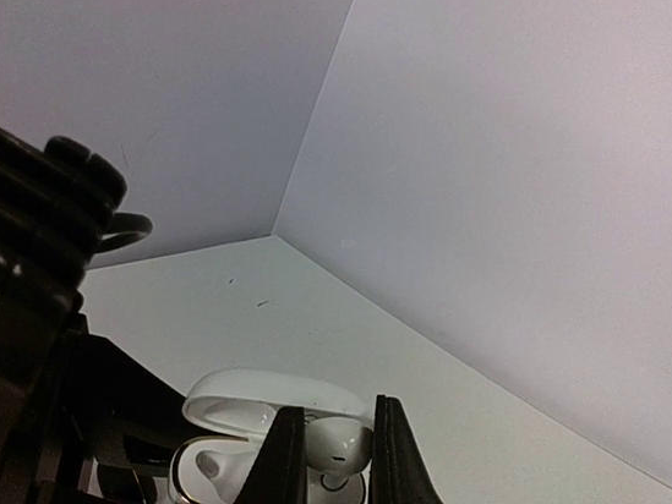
### In which lateral direction, left or right, does the charging case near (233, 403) sit relative to the gripper?
Left

